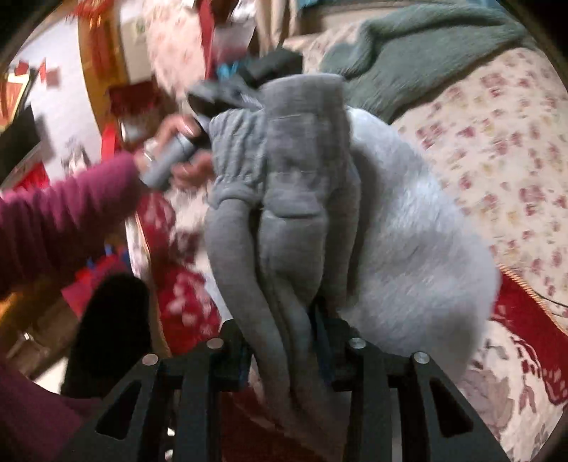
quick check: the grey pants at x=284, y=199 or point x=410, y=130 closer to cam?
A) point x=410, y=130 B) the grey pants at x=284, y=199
B) the grey pants at x=284, y=199
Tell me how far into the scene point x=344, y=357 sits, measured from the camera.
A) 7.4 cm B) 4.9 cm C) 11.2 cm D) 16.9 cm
A) 7.4 cm
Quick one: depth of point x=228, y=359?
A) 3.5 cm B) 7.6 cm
B) 7.6 cm
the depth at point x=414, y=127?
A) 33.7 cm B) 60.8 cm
A) 33.7 cm
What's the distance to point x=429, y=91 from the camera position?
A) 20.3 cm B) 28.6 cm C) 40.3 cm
B) 28.6 cm
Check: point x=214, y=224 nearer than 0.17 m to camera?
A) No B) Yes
B) Yes
